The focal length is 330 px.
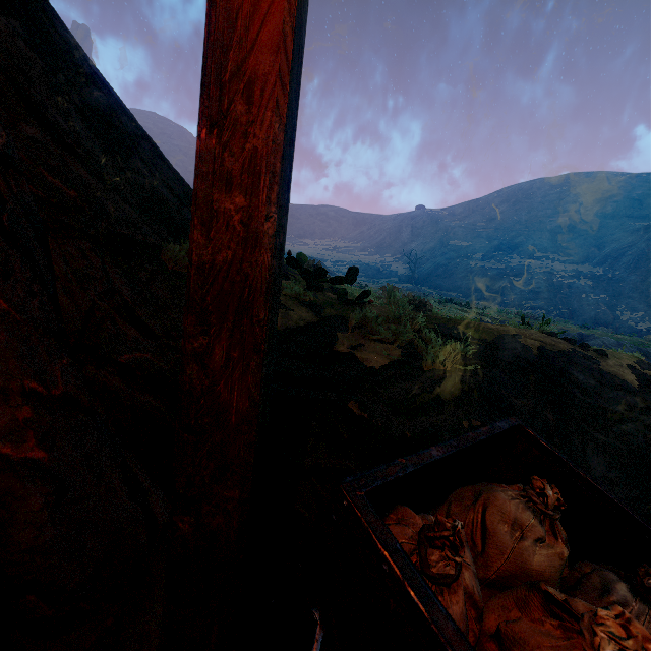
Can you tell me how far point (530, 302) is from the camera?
40.5 m

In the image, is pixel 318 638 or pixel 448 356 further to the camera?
pixel 448 356

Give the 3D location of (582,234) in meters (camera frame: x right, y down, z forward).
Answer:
(46.85, -16.61, 59.38)

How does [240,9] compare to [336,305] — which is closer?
[240,9]

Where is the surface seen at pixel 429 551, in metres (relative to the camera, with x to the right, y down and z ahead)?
(0.30, 0.66, 0.95)

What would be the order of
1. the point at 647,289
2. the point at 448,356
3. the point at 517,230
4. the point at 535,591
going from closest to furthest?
1. the point at 535,591
2. the point at 448,356
3. the point at 647,289
4. the point at 517,230

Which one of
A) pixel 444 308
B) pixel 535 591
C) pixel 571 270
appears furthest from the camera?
pixel 571 270

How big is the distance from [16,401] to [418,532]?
5.03 ft

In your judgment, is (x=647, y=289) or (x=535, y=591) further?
(x=647, y=289)

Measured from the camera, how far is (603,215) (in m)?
60.4

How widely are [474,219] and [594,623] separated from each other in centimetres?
8721

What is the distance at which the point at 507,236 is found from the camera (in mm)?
64625

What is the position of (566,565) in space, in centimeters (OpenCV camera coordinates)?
(93, 92, 126)

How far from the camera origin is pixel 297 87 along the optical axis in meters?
1.01

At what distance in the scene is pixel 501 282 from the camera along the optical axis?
45781 millimetres

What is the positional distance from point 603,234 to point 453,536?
7471cm

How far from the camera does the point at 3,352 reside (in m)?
1.27

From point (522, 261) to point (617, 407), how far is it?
2330 inches

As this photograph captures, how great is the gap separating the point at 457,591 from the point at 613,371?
4391mm

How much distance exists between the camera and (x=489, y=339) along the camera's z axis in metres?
3.87

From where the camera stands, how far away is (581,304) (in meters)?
38.5

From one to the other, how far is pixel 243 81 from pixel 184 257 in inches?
101

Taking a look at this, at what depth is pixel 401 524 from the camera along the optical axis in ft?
3.50
